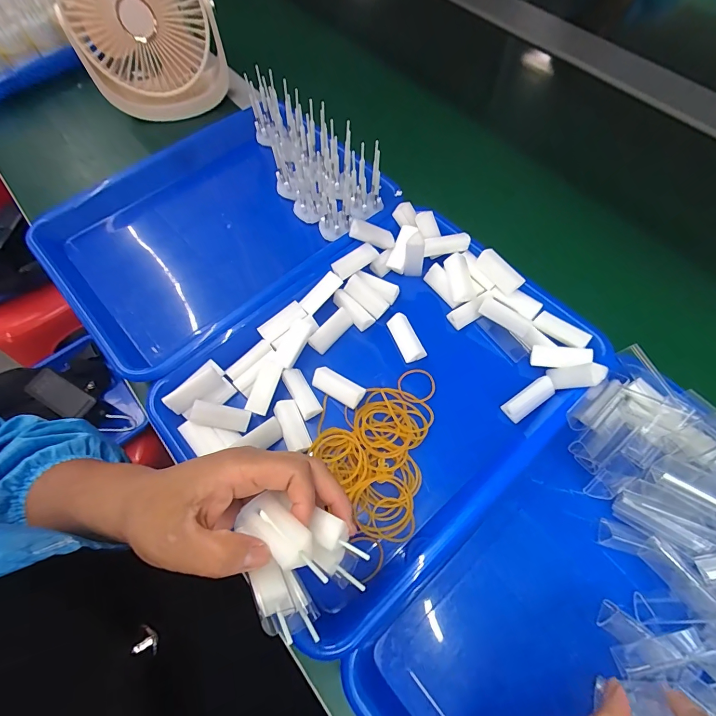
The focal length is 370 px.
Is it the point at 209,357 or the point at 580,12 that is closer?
the point at 209,357

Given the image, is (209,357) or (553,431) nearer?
(553,431)

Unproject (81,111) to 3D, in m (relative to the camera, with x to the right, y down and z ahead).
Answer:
(-0.365, -0.325, 0.483)

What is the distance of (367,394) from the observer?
0.32m

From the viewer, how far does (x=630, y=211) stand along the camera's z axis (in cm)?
132.7

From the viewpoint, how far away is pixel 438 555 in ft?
0.90

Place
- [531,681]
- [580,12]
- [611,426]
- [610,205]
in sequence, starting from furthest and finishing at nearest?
[610,205], [580,12], [611,426], [531,681]

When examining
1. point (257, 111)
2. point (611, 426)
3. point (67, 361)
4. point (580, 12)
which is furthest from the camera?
point (580, 12)

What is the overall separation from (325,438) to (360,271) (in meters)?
0.16

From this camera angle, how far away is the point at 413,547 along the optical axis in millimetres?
274

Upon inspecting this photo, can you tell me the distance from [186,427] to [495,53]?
1413 mm

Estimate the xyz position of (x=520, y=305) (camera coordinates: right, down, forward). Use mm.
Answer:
(150, -49, 340)

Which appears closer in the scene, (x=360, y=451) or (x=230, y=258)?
(x=360, y=451)

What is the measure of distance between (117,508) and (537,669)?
0.30 m

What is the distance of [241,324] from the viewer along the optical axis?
329 mm

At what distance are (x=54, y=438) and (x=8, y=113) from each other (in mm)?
483

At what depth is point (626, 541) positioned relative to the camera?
268mm

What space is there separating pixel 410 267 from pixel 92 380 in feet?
2.13

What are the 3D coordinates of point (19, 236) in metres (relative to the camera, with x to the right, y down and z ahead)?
(-0.716, -0.257, 0.776)

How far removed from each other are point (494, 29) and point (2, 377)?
148.6cm

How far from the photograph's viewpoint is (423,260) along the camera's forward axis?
1.201 feet

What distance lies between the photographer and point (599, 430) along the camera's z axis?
289 mm

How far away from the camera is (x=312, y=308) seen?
0.35 meters
